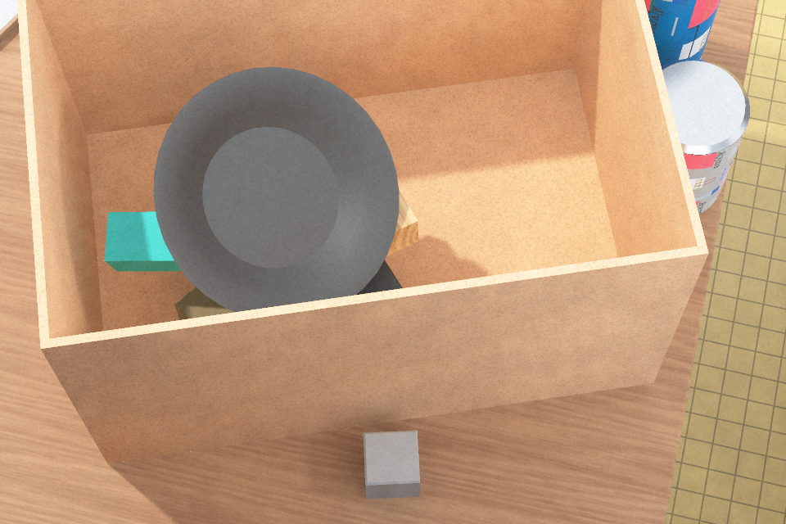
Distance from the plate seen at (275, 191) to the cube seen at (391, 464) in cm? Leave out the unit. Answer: 19.6
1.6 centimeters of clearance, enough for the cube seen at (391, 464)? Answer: No.
